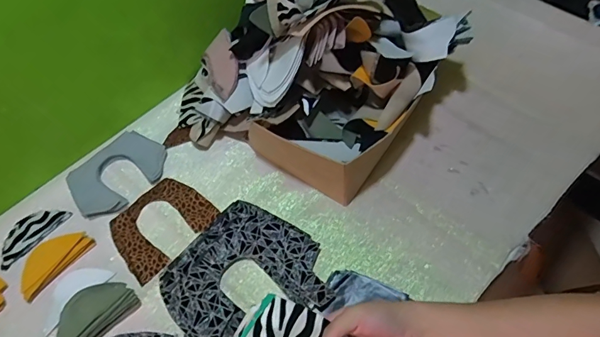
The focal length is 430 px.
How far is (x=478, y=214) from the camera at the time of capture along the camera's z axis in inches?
23.99

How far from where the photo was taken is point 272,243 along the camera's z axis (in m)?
0.60

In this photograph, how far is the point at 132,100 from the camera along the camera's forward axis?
725mm

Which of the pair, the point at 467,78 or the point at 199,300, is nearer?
the point at 199,300

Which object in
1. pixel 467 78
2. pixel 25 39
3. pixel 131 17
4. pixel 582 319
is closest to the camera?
pixel 582 319

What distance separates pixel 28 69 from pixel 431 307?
59.2cm

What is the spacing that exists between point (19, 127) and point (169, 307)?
1.113ft

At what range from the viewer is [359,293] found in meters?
0.55

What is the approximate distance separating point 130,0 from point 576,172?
0.71 meters

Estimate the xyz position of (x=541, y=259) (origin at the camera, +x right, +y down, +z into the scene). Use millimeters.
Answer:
(707, 267, 1248)

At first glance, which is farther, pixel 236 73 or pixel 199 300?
pixel 236 73

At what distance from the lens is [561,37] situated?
75.3cm

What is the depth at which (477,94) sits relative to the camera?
719 millimetres

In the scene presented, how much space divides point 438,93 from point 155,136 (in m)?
0.49

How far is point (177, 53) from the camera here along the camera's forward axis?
78.1 centimetres

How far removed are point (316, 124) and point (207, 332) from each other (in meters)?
0.33

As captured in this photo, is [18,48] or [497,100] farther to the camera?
[497,100]

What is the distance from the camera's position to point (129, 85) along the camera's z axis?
2.306ft

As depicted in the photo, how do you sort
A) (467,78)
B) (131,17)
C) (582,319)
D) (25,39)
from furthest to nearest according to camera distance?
(467,78)
(131,17)
(25,39)
(582,319)

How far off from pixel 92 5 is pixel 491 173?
2.032 feet

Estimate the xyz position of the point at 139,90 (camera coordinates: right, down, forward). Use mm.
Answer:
(-273, -132, 725)

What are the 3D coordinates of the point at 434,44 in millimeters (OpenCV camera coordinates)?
(190, -175, 605)

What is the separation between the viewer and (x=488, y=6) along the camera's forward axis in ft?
2.72
